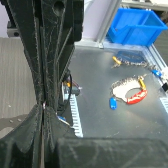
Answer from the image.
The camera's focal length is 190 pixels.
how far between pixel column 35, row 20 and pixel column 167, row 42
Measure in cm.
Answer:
303.3
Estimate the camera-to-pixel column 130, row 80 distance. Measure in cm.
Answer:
80.8
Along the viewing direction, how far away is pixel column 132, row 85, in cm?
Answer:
79.4
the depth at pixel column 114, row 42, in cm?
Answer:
95.8
